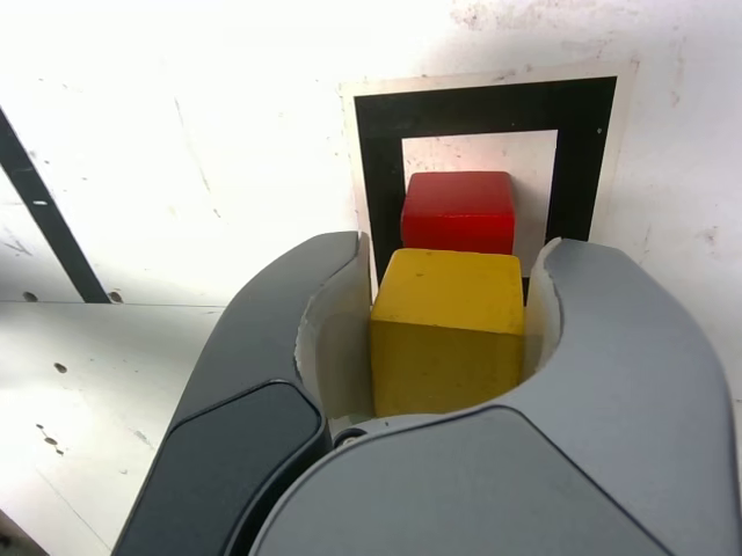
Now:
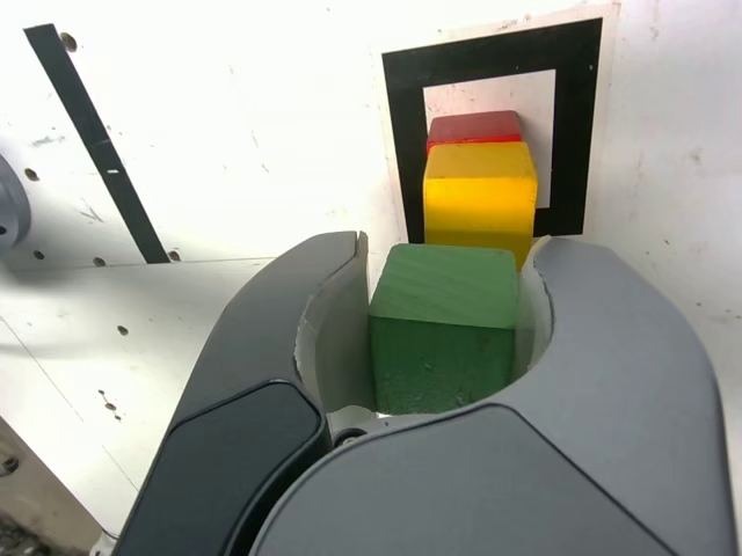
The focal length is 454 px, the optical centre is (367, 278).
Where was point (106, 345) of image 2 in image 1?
[42, 381]
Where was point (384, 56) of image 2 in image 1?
[357, 99]
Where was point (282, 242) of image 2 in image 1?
[237, 292]
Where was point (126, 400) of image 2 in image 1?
[68, 435]
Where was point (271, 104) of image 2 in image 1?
[224, 144]
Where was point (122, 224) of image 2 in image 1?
[54, 259]
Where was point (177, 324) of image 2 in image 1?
[122, 366]
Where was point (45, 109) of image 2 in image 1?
out of view
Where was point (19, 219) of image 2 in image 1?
out of view
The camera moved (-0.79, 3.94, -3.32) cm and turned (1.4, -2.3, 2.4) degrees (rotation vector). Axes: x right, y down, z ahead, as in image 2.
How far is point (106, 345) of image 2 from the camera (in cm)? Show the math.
In image 1: (42, 381)
Lens distortion: small
Corrected for the turn = (42, 381) rotated by (-1.4, 2.3, -2.4) degrees = (72, 403)
Disparity in y = 403 - 345 = 58 px
Pixels from centre = 403 - 278 = 125 px
Depth = (focal length · move down - pixels from centre · move ahead) / disparity = (454 · 3.94 - 125 · (-3.32)) / 58 = (1788.76 - (-415)) / 58 = 2203.76 / 58 = 38.0 cm
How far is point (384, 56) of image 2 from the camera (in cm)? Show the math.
In image 1: (357, 99)
Lens distortion: small
Corrected for the turn = (357, 99) rotated by (-1.4, 2.3, -2.4) degrees = (368, 112)
Disparity in y = 112 - 56 = 56 px
Pixels from centre = 112 - 278 = -166 px
Depth = (focal length · move down - pixels from centre · move ahead) / disparity = (454 · 3.94 - (-166) · (-3.32)) / 56 = (1788.76 - 551.12) / 56 = 1237.64 / 56 = 22.1 cm
